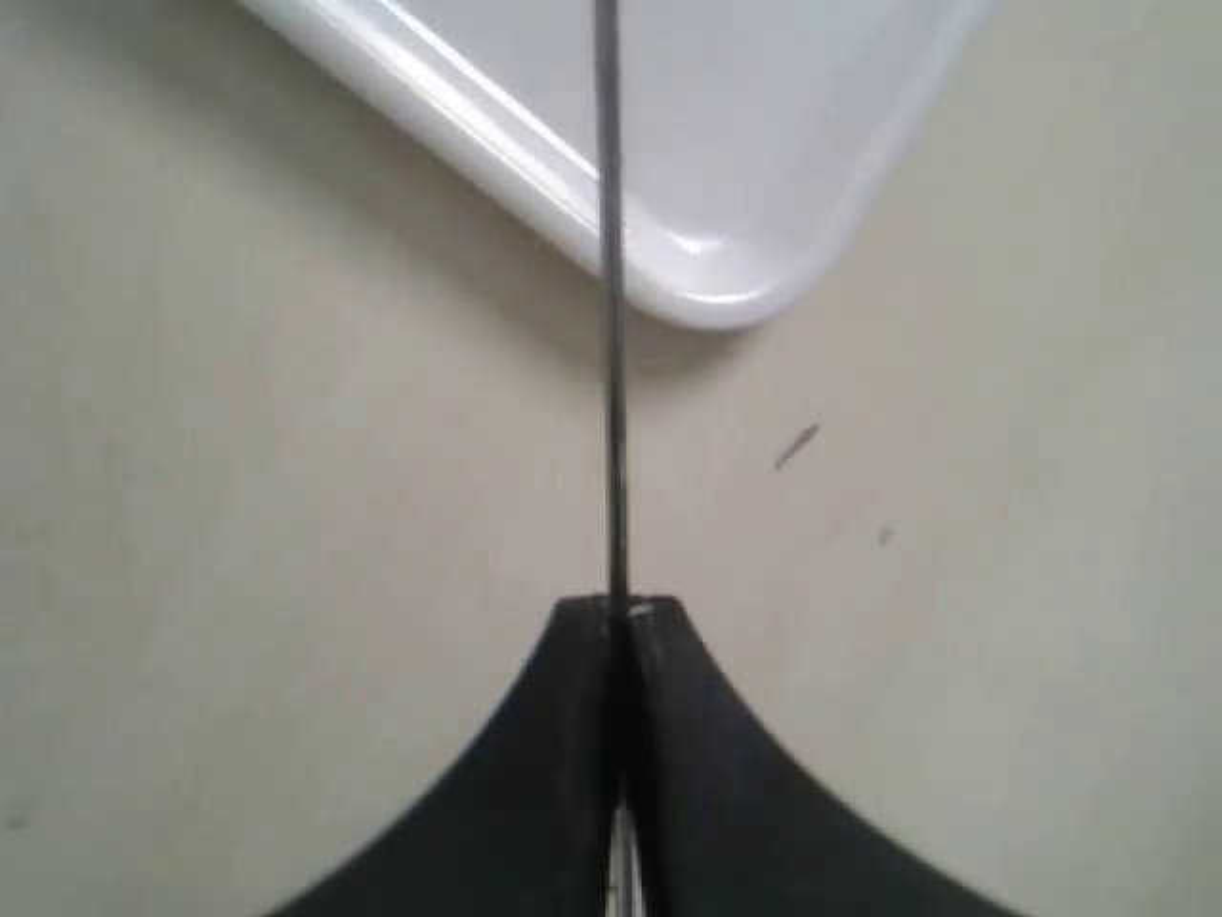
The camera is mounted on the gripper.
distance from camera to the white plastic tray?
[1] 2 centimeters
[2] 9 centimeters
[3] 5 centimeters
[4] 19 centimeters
[4]
